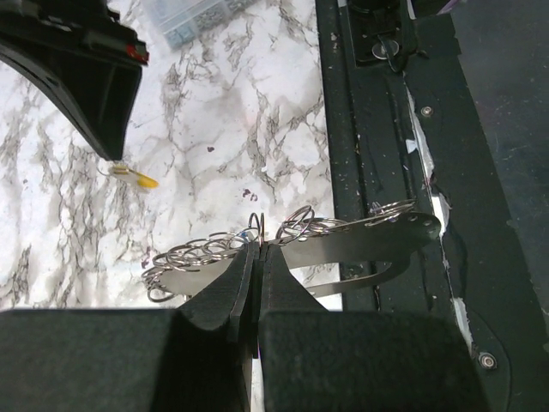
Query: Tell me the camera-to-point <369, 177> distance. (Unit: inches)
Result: I'd say 13.7in.
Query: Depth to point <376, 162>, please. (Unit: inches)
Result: Close to 13.8in.
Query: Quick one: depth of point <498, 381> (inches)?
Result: About 10.0in from the camera.
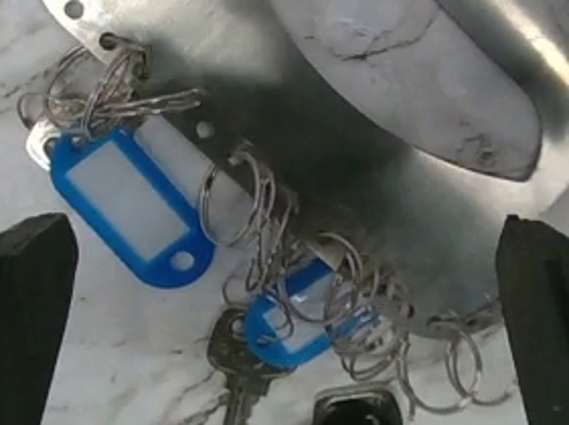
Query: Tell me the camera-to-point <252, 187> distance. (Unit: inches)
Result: I'd say 7.7in.
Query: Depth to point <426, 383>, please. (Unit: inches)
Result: Close to 8.7in.
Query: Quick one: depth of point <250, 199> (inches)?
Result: About 7.9in from the camera.
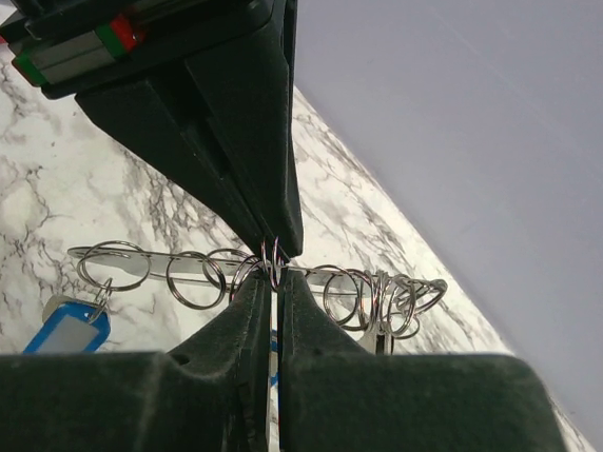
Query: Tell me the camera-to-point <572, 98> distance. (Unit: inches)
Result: I'd say 20.2in.
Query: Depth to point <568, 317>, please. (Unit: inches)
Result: Close to 21.7in.
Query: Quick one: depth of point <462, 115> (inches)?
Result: About 23.7in from the camera.
